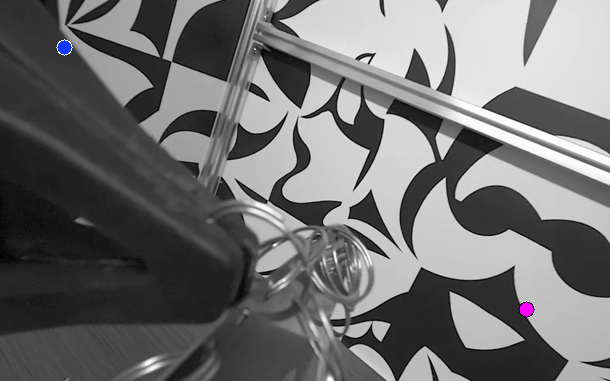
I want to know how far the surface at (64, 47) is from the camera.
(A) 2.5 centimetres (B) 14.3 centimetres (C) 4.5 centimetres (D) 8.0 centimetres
D
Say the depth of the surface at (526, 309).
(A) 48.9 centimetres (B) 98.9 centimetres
A
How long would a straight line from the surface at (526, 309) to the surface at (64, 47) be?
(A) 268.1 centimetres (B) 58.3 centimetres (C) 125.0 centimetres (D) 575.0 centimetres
B
